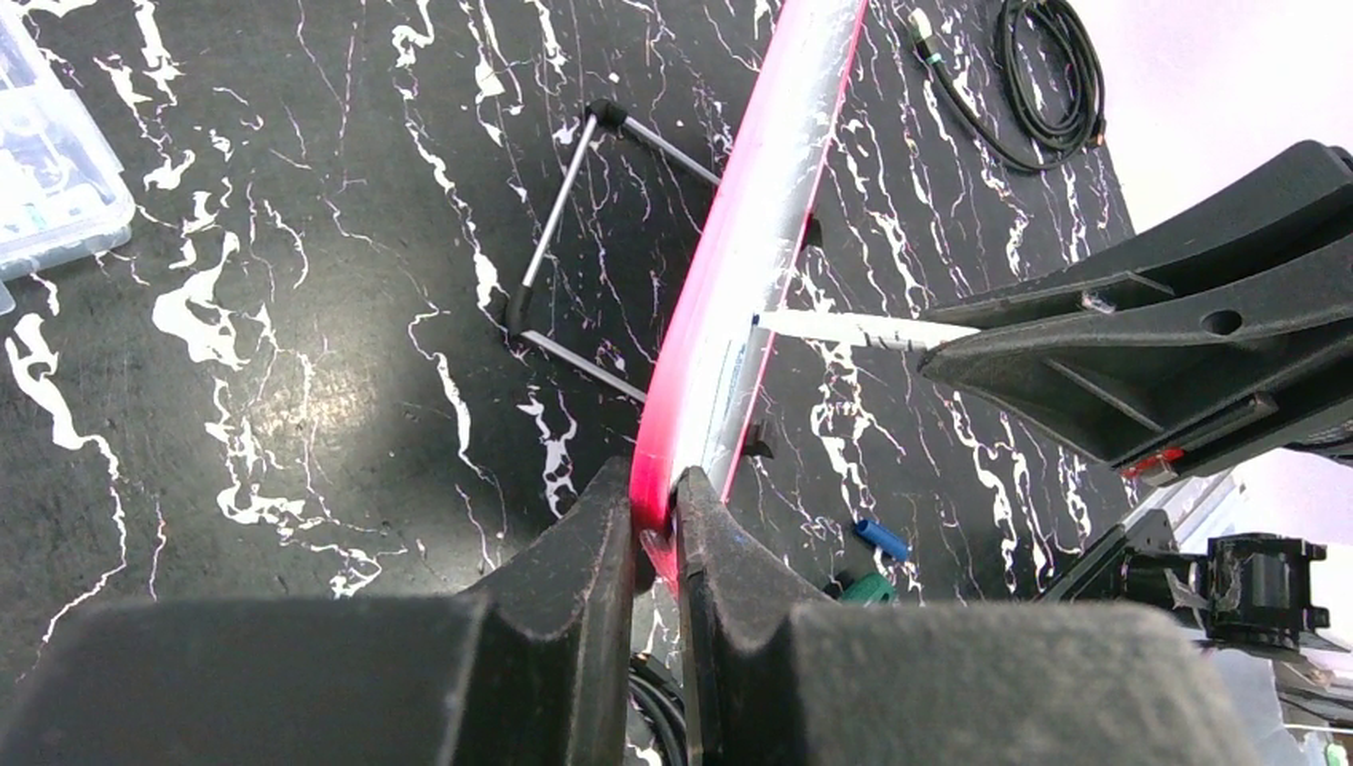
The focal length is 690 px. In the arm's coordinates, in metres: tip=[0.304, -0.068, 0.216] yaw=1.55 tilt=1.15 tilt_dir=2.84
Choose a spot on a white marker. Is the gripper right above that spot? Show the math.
White marker: at (814, 326)
Where the gripper would land: (427, 499)
Gap right in the image ≈ 0.075 m
Gap up in the image ≈ 0.051 m
Image right, in the arm's axes = (cos(yaw), sin(yaw)) = (cos(1.55), sin(1.55)) = (0.021, 1.000)
Image up, in the arm's axes = (-sin(yaw), cos(yaw)) = (-1.000, 0.021)
Move = gap right * image right + gap up * image up = 0.075 * (0.021, 1.000) + 0.051 * (-1.000, 0.021) = (-0.049, 0.076) m
Goal = tip + move = (0.304, -0.068) + (-0.049, 0.076) = (0.255, 0.008) m
Length of the move = sqrt((-0.049)^2 + 0.076^2) = 0.090 m
Lined up (within 0.02 m)? 0.090 >= 0.02, so no
